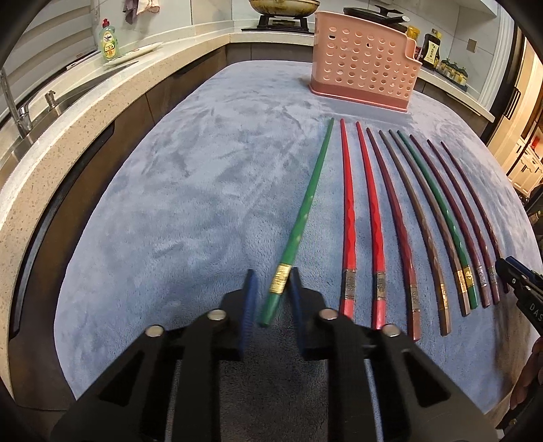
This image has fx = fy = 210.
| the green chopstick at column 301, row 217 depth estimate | 0.15 m |
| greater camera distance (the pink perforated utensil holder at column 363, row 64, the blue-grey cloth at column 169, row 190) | The pink perforated utensil holder |
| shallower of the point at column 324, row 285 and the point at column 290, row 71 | The point at column 324, row 285 |
